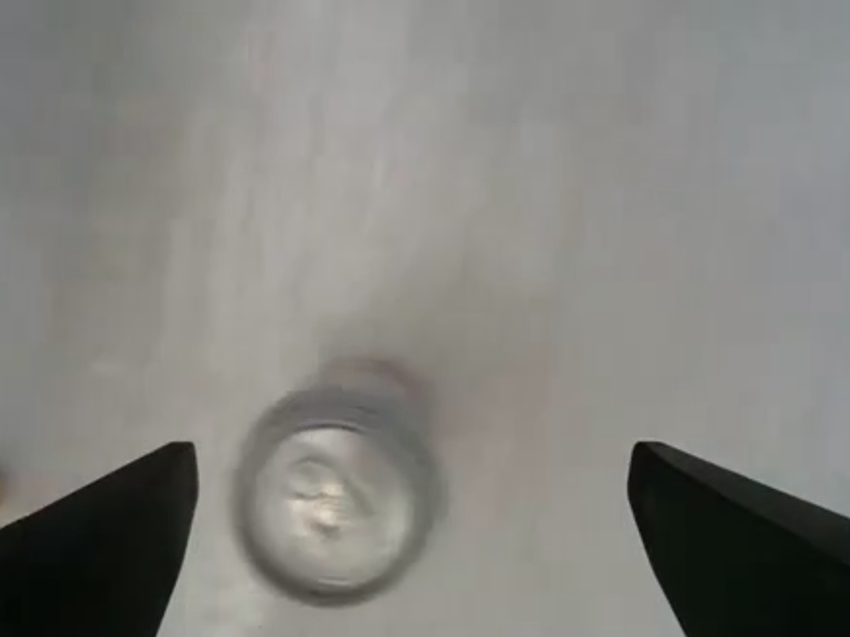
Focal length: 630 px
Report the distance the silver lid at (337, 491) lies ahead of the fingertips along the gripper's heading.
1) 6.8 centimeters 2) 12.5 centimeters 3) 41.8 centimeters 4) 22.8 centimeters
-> 1
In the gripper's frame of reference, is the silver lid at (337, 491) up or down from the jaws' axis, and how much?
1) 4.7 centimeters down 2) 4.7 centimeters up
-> 1
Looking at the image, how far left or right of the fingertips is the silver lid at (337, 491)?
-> 1.4 centimeters to the left.
